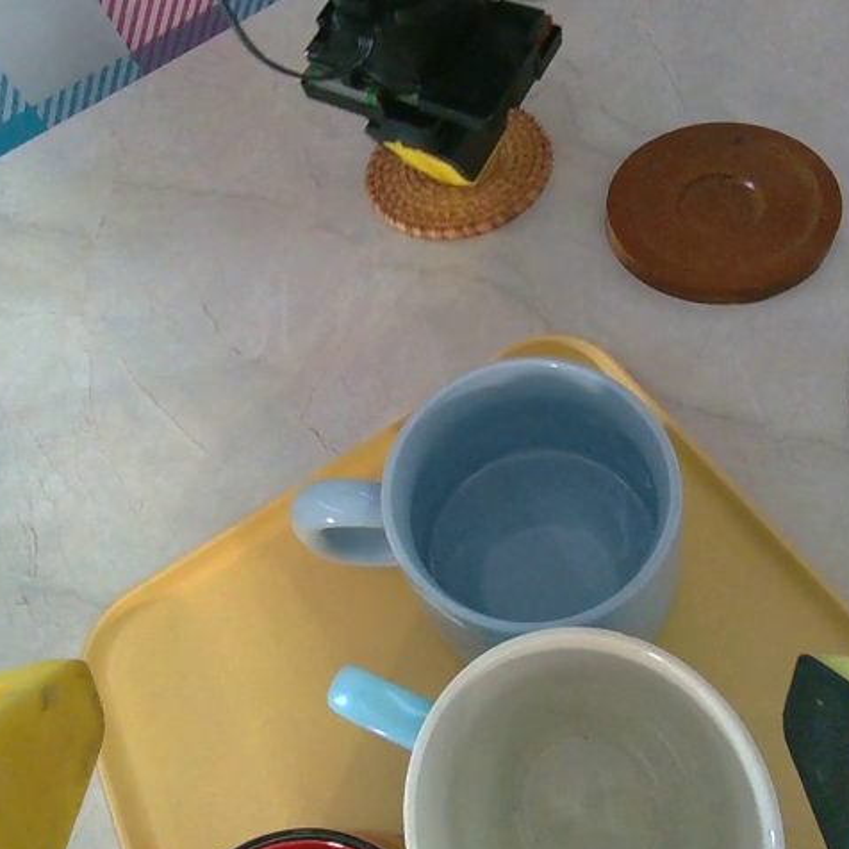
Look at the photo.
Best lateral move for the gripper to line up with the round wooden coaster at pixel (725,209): right.
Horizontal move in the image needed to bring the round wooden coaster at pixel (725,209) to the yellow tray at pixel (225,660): left.
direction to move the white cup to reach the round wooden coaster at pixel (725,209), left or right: right
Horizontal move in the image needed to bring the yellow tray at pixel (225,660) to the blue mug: right.
